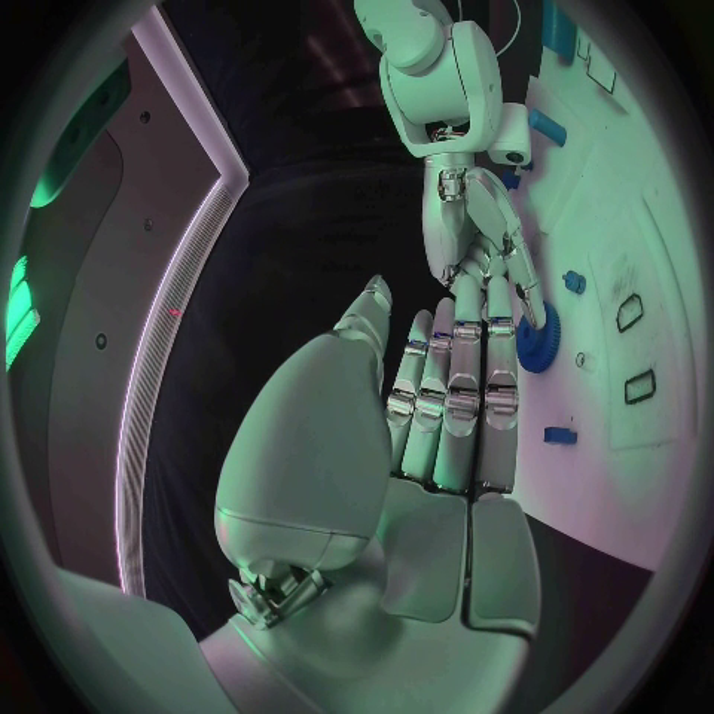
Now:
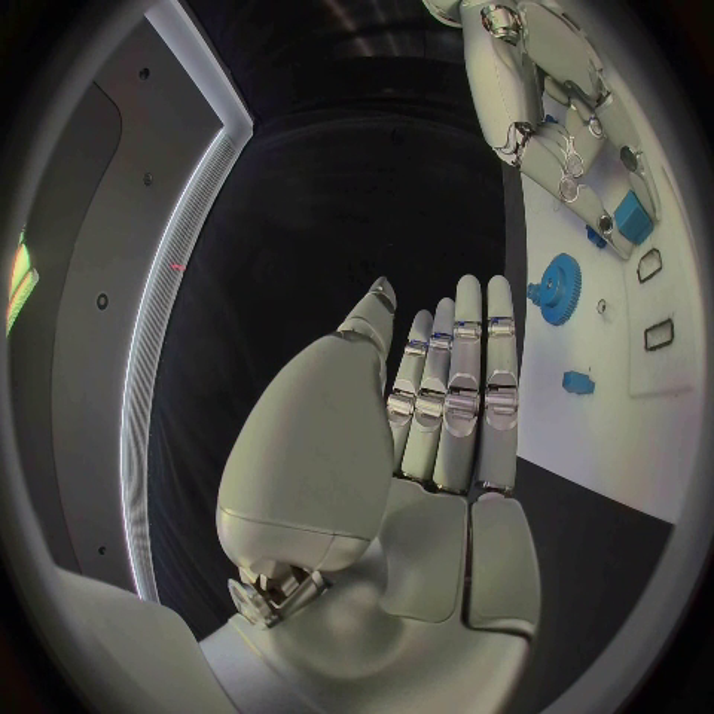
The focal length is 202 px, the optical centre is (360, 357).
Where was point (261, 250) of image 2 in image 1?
[256, 300]
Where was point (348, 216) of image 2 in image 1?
[339, 267]
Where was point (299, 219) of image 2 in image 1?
[292, 270]
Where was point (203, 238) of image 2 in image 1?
[200, 284]
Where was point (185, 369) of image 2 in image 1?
[181, 413]
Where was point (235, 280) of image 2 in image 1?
[231, 328]
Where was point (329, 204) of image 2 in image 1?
[321, 255]
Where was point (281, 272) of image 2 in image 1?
[275, 323]
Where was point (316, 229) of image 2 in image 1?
[308, 281]
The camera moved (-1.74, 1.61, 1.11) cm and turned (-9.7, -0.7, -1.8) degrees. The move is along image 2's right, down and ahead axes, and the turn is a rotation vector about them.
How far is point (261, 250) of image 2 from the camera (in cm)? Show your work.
Match in image 1: (256, 300)
Lens distortion: too large to triangulate
Estimated depth: about 72.5 cm
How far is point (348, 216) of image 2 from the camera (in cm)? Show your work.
Match in image 1: (339, 267)
Lens distortion: too large to triangulate
Estimated depth: about 64.8 cm
